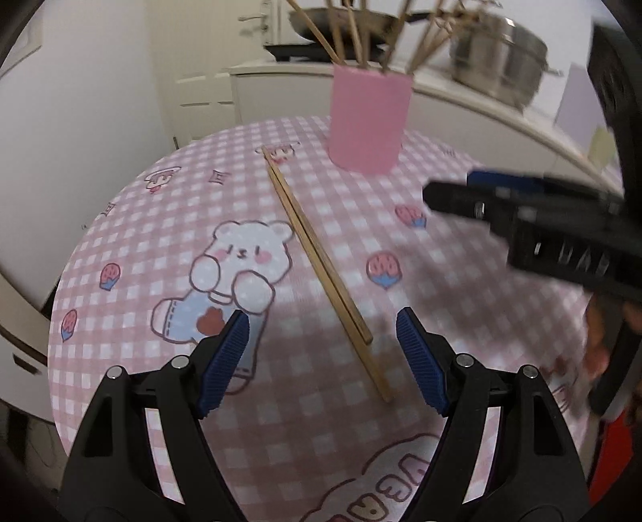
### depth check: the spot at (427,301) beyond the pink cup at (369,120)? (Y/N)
N

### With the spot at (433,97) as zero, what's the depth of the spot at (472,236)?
-7.0 inches

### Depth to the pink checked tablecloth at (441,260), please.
7.0 inches

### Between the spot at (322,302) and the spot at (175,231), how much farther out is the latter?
1.4 inches

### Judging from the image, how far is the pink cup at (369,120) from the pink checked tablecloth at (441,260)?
5.5 inches

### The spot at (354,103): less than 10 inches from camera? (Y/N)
Y

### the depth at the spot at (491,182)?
5.2 inches

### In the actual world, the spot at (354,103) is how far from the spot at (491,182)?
5.4 inches

